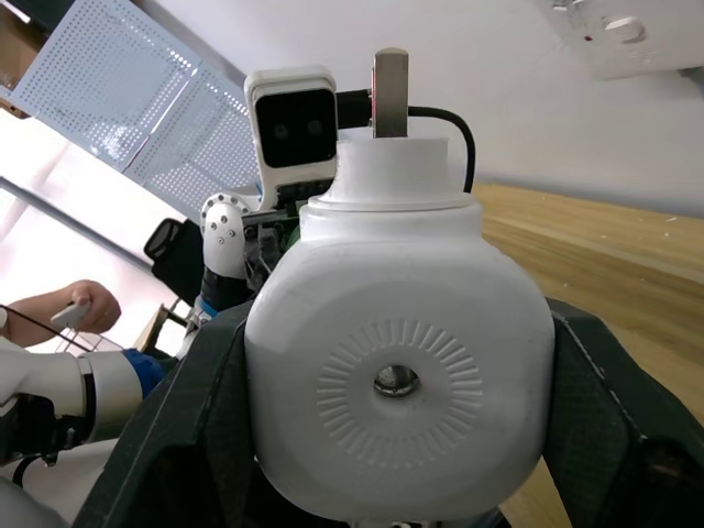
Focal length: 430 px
Distance from pixel (625, 249) to pixel (651, 70)?
Options: 0.176 m | 0.089 m
Answer: 0.176 m
Is pixel (305, 507) at a shallower depth than pixel (614, 388)?
Options: No | Yes
Answer: No
depth from camera for pixel (551, 197)
Options: 0.856 m | 0.516 m
Answer: 0.516 m
Which lies at a shorter distance from the camera: pixel (651, 70) or pixel (625, 249)?
Options: pixel (651, 70) | pixel (625, 249)
Answer: pixel (651, 70)
